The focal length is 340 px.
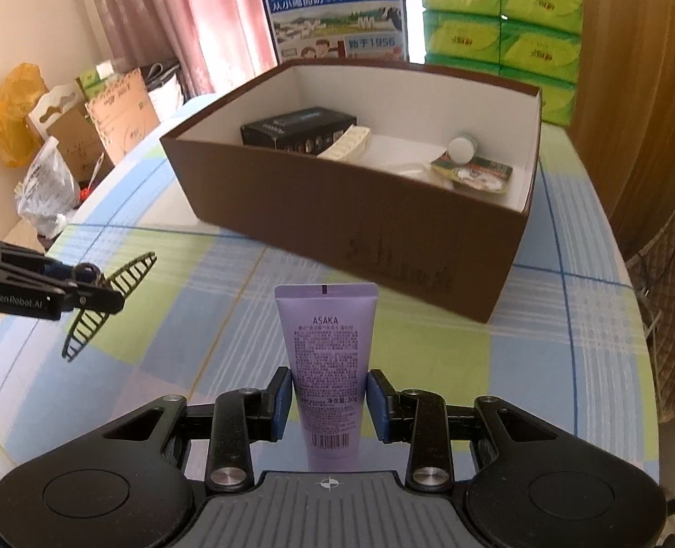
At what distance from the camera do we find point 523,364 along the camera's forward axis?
0.236 m

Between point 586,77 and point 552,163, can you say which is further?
point 586,77

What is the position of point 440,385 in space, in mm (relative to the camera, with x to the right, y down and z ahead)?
(76, 81, 237)

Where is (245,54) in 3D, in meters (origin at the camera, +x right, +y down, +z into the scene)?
(-0.431, -1.067, 1.380)

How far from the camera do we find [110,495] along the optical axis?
4.1cm

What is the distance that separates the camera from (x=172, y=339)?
29.3 cm

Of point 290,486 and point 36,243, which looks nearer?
point 290,486

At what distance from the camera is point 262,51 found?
1.348 m

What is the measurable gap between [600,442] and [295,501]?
26.0 cm

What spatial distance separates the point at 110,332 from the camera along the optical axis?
12.10 inches

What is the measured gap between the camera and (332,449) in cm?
13.1

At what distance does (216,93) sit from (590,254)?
32.14 inches

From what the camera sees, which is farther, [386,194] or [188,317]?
[188,317]

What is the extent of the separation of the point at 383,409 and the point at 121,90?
59.14 inches

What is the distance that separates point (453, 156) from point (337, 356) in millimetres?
352

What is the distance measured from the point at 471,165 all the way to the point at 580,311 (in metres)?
0.214

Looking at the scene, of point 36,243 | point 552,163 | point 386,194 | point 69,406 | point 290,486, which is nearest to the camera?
point 290,486

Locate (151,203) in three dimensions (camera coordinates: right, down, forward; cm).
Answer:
(-27.3, -10.8, 45.2)

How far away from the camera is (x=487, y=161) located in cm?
39.8

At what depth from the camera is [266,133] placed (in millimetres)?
377

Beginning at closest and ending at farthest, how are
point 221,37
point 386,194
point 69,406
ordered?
point 386,194, point 69,406, point 221,37

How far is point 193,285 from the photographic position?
0.335 metres

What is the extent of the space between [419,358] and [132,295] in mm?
307
